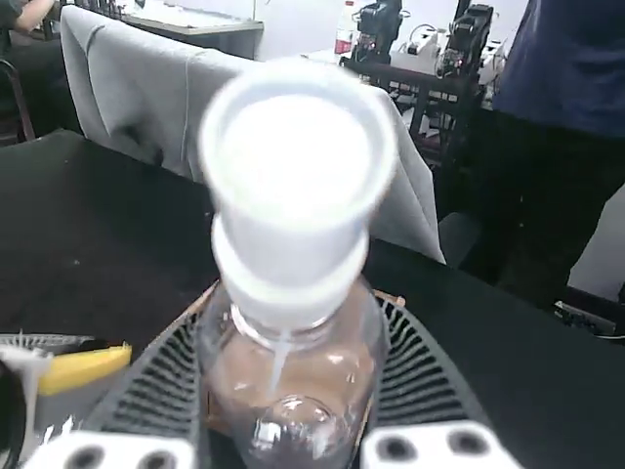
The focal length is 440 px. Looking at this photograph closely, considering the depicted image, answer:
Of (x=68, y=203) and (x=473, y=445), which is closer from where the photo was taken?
(x=473, y=445)

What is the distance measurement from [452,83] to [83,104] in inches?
32.54

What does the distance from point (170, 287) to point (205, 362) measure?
363 millimetres

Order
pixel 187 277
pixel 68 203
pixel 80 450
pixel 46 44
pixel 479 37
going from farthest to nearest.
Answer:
pixel 46 44, pixel 479 37, pixel 68 203, pixel 187 277, pixel 80 450

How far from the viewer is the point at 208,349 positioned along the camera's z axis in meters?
0.105

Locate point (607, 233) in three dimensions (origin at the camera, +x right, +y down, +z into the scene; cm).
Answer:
(92.2, 1.2, 135.9)

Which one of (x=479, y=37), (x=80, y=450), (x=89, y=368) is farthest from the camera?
(x=479, y=37)

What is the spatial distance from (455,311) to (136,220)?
1.259 feet

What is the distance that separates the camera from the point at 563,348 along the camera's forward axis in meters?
0.418

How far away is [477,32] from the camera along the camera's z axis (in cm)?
104.2

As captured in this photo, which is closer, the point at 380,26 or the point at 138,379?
the point at 138,379

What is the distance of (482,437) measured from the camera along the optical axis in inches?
3.04

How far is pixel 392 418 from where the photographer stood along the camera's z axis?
0.087 m

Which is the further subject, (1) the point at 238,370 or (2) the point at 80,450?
(1) the point at 238,370

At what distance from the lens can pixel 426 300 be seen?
45.5cm

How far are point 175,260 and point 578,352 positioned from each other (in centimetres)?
41.3

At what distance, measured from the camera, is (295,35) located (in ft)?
6.340

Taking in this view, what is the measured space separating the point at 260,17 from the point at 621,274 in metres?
1.708

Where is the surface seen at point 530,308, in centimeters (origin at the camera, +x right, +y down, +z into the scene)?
(23.3, 8.2, 46.3)

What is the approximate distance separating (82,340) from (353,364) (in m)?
0.214

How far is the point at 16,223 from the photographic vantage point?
51.7 centimetres

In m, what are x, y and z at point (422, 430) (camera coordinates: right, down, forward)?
(0.020, 0.035, 0.078)

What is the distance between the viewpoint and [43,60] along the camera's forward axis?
1395mm
